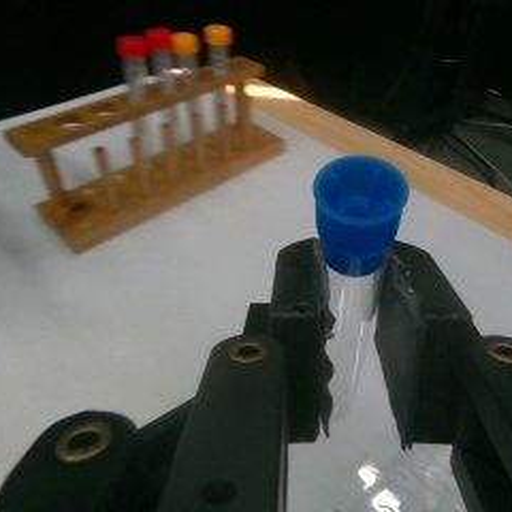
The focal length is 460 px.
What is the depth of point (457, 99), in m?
1.58
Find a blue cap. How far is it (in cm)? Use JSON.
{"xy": [359, 184], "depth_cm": 7.4}
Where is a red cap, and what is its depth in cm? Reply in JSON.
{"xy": [131, 43], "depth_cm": 36.3}
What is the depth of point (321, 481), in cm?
25.2
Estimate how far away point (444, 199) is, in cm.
48.7
